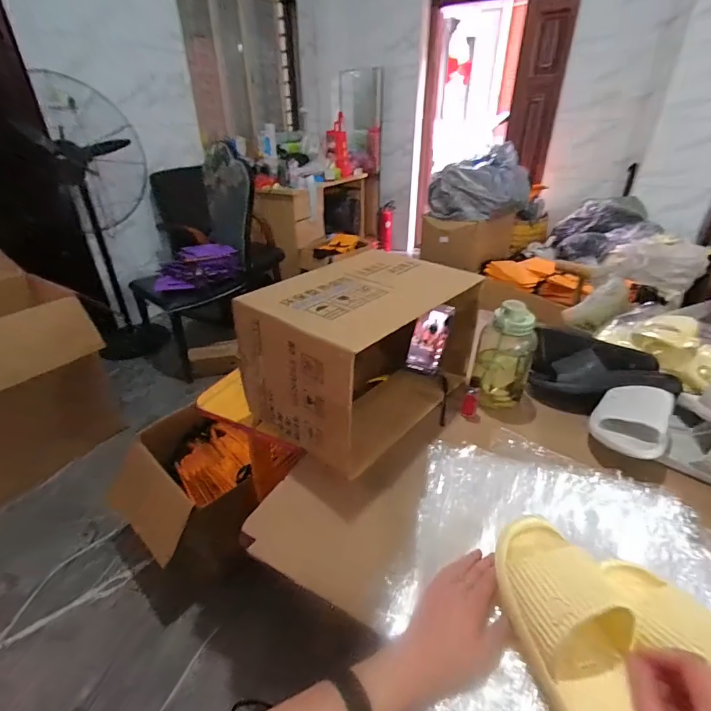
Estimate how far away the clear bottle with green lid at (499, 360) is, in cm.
78.4
